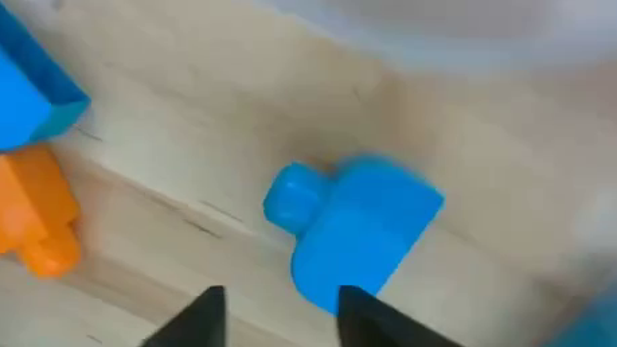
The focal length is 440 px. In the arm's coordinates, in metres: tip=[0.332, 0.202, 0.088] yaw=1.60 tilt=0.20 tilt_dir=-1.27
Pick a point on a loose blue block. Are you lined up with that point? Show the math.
Loose blue block: pixel (359, 233)
Going straight down, the gripper lands at: (313, 212)
Offset right in the image ≈ 0.019 m
Offset up in the image ≈ -0.007 m
Image right, in the arm's axes = (cos(yaw), sin(yaw)) = (cos(1.60), sin(1.60)) = (-0.029, 1.000)
Image up, in the arm's axes = (-sin(yaw), cos(yaw)) = (-1.000, -0.029)
Move = offset right × image right + offset up × image up = 0.019 × (-0.029, 1.000) + (-0.007) × (-1.000, -0.029) = (0.006, 0.019) m
Goal = tip + move = (0.332, 0.202) + (0.006, 0.019) = (0.338, 0.221) m
Distance to move = √(0.006² + 0.019²) = 0.01992 m
Lined up (within 0.02 m)? 0.01992 < 0.02, so yes
